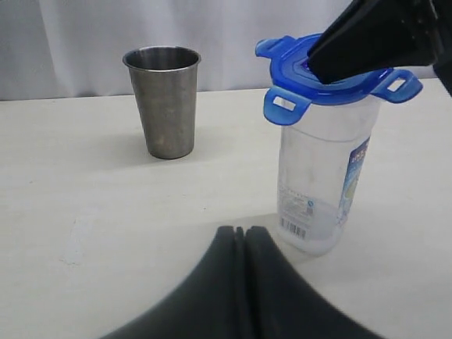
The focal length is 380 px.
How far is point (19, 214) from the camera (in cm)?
41.0
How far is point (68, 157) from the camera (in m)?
0.503
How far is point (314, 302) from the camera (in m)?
0.074
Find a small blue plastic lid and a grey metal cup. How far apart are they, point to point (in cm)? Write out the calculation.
Small blue plastic lid: pixel (295, 85), depth ~ 26.2 cm
Grey metal cup: pixel (164, 72), depth ~ 42.6 cm
Gap in the image plane ~ 13.5 cm
Depth gap = 42.6 - 26.2 = 16.4 cm
Straight-line distance = sqrt(gap in the image plane**2 + depth gap**2) = sqrt(13.5**2 + 16.4**2) = 21.2 cm
